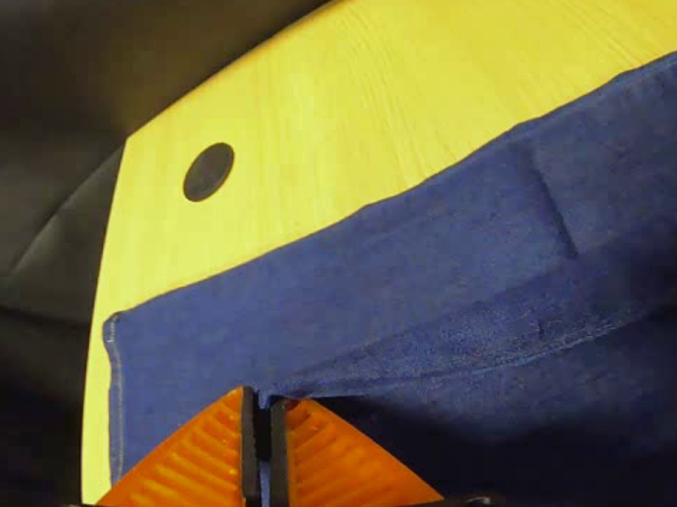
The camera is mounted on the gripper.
what is distance of the yellow wooden table near 438,43 to the camera
(Unit: millimeters) A rough figure will do. Tell me briefly. -> 284 mm, roughly.
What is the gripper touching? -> A fold of blue fabric
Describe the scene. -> A blue piece of fabric lies across a yellowish wooden surface that has a dark round disc near one corner. At the bottom, a gripper with orange ribbed fingers and black tips is at a raised fold of the fabric. The area beyond the table is dark.
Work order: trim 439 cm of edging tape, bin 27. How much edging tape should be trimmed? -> The work order calls for 439 cm of edging tape.
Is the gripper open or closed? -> The gripper is nearly closed, with only a narrow gap between its tips.
Between the yellow wooden table near 438,43 and the hem near 127,367, what's the distance in millimeters? A rough figure will do. Tell me briefly. -> It comes to 351 mm.
From the camera, how far is the point at 437,218 in millimeters? A rough figure will do. Tell me briefly. -> Its depth is about 214 mm.
